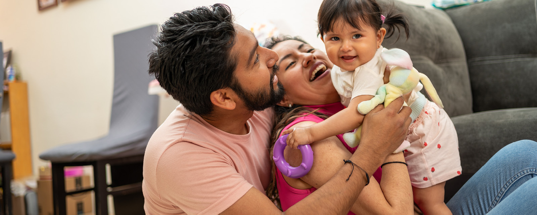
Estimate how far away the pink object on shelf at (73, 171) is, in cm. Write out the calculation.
Edge pixels: (64, 172), (83, 171)
True size ≈ 18.5 cm
Apparent size = sqrt((83 - 64)^2 + (172 - 171)^2) = 19 px
Focal length ≈ 370 px
Distance = focal length * true size / apparent size = 370 * 18.5 / 19 = 360.3 cm
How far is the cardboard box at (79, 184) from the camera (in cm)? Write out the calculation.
Edge pixels: (65, 184), (90, 182)
True size ≈ 23.1 cm
Apparent size = sqrt((90 - 65)^2 + (184 - 182)^2) = 25 px
Distance = focal length * true size / apparent size = 370 * 23.1 / 25 = 341.9 cm
